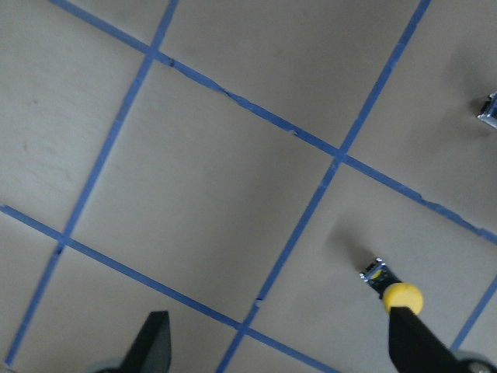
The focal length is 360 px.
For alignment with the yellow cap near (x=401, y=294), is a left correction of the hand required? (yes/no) no
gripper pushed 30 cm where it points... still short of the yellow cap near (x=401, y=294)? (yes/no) no
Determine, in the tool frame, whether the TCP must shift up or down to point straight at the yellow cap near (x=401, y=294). down
